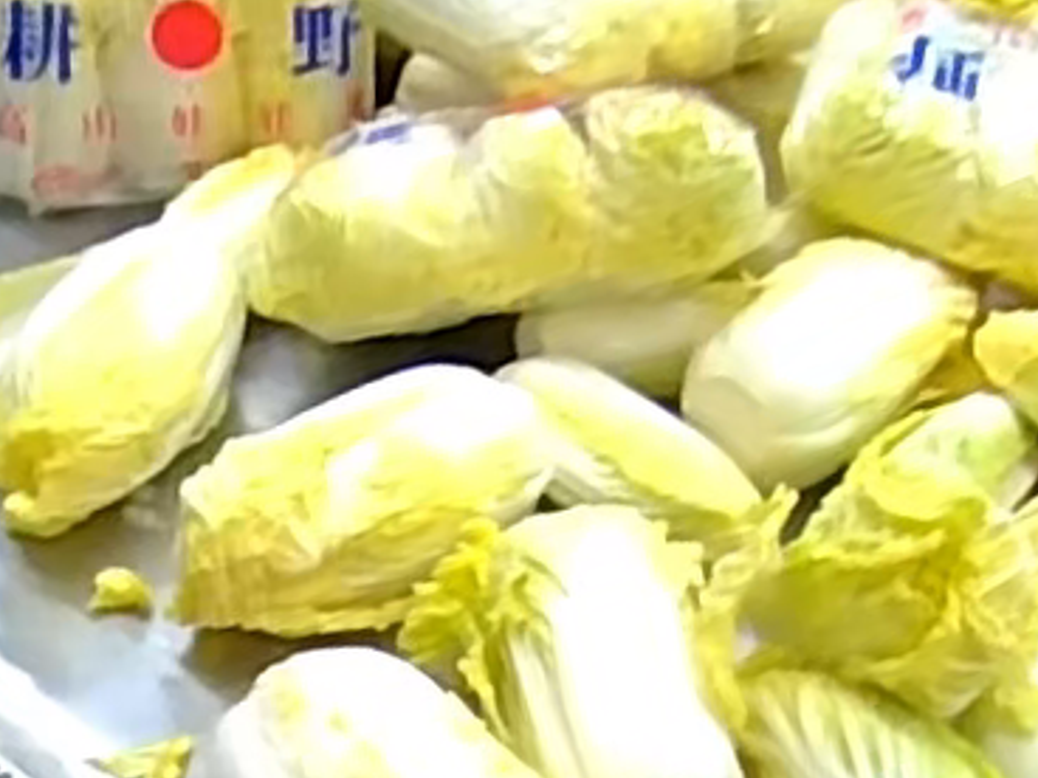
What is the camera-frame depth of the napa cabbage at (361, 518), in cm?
58.5
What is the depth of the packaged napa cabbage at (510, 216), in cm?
66.2
